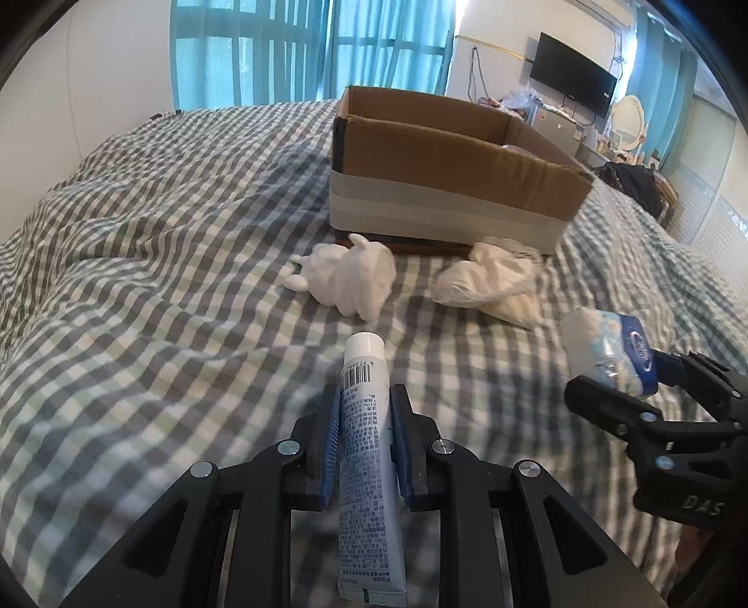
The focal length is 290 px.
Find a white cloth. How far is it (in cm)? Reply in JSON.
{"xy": [354, 279], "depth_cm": 17.7}
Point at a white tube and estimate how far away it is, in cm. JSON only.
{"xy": [370, 537], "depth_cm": 6.9}
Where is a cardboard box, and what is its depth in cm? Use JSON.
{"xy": [421, 165], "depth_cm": 16.4}
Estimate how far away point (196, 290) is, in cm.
18.0
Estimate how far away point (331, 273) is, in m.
0.18
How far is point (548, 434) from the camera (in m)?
0.14
